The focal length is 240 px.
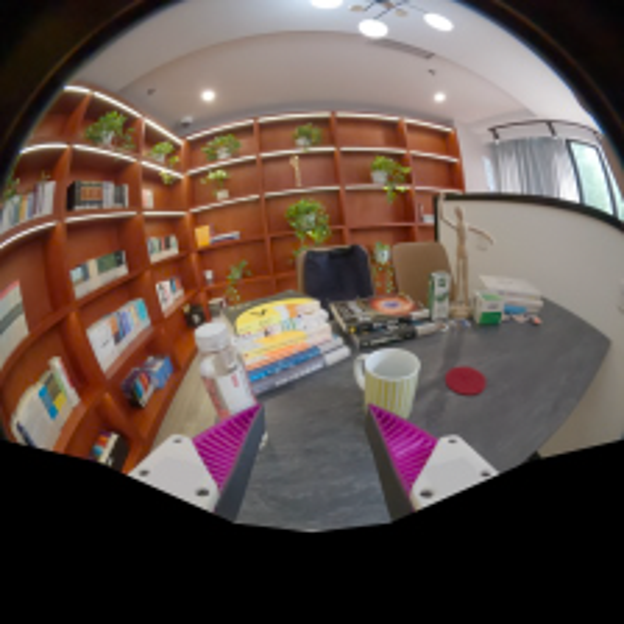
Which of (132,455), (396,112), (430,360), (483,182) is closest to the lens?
(430,360)

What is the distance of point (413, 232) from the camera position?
247.8 cm

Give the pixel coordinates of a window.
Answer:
(589, 176)

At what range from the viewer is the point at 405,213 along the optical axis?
8.193 feet

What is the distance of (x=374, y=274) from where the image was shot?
2.60 meters

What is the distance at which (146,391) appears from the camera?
140.2 centimetres

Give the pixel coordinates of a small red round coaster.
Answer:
(466,383)

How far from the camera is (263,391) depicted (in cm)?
43.4

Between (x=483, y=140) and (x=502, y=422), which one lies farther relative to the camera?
(x=483, y=140)

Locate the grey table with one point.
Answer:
(516, 385)

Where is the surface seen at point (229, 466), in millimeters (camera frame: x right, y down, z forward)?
(-34, 64, 80)

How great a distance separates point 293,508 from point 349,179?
2695 mm

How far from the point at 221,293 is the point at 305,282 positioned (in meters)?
1.78

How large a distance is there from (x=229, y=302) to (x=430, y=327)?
8.020ft

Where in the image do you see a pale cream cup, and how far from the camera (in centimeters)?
(391, 380), 28.7 centimeters

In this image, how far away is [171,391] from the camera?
1581 mm

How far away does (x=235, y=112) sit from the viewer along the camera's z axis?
1815mm

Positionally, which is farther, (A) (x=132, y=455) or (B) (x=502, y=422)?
(A) (x=132, y=455)

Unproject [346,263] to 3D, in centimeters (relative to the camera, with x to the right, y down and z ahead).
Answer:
(16.1, -23.0, 116.1)

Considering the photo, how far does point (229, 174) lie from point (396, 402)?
2.67 meters

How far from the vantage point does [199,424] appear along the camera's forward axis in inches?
53.72
